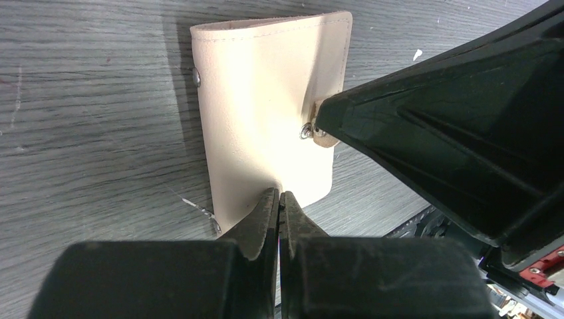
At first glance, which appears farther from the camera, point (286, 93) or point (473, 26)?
point (473, 26)

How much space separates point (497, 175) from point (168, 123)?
115 millimetres

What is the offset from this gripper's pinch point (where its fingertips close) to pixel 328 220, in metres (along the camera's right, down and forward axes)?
(0.039, 0.028, 0.072)

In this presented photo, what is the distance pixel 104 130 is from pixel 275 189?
7.7cm

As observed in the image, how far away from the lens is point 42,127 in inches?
3.33

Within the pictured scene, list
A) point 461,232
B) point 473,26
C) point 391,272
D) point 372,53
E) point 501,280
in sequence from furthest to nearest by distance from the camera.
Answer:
point 461,232
point 501,280
point 473,26
point 372,53
point 391,272

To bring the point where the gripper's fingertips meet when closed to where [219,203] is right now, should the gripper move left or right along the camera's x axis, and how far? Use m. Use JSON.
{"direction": "left", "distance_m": 0.025}

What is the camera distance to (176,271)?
0.106 ft

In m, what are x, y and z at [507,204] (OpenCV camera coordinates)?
(0.075, 0.014, 0.094)

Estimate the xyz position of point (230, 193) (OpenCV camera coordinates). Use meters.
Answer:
(-0.023, 0.014, 0.128)

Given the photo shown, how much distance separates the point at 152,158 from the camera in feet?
0.36

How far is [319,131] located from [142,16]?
0.09 meters

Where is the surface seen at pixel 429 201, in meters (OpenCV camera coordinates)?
(0.055, 0.015, 0.107)

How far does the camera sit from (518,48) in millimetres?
74

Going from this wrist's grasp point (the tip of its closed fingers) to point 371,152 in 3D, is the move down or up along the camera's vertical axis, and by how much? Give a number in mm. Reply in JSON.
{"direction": "up", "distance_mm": 21}

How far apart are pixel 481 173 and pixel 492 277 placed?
1.232 feet

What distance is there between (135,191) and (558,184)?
5.45 inches

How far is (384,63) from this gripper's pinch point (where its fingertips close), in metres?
0.11

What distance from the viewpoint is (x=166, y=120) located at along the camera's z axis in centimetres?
10.8

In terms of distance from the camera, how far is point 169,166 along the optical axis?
0.12 m

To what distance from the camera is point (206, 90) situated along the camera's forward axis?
10.2cm

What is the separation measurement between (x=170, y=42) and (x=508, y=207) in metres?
0.13

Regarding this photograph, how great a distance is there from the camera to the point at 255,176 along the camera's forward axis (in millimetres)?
131

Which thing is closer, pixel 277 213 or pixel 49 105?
pixel 49 105

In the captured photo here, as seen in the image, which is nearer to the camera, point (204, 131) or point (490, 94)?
point (490, 94)

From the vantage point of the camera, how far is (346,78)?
16.4 centimetres

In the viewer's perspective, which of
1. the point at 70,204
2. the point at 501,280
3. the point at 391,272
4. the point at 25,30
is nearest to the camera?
the point at 391,272
